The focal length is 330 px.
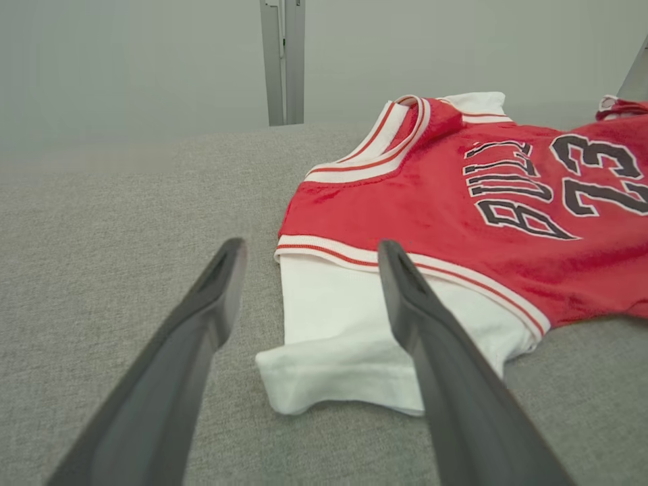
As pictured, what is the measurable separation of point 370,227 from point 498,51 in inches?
30.54

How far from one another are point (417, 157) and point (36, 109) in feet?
2.236

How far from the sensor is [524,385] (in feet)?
0.561

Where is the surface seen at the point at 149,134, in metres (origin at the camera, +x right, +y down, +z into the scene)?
(-0.357, -0.223, 0.646)

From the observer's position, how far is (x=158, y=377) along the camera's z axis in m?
0.062

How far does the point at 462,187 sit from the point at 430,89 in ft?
1.949

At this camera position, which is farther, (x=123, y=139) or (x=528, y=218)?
(x=123, y=139)

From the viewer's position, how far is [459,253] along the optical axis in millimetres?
217

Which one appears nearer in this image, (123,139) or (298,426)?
(298,426)

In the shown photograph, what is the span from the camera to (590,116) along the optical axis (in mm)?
477

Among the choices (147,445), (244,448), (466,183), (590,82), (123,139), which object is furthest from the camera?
(590,82)

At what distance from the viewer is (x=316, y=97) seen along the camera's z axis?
2.308 feet

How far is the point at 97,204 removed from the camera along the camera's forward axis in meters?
0.257

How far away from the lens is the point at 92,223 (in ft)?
0.781

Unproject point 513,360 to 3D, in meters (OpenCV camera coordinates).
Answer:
(0.099, 0.062, 0.179)

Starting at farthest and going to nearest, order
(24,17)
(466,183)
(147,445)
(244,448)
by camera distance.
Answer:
(24,17) > (466,183) > (244,448) > (147,445)

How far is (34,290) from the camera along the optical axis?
19.0cm

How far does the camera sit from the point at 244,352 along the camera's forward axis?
6.73 inches

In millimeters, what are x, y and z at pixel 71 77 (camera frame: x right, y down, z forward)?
(-451, -296, 541)

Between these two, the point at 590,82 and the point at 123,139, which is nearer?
the point at 123,139

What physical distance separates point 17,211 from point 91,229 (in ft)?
0.269

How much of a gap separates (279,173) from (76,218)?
0.552ft

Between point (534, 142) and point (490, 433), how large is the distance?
1.076 ft
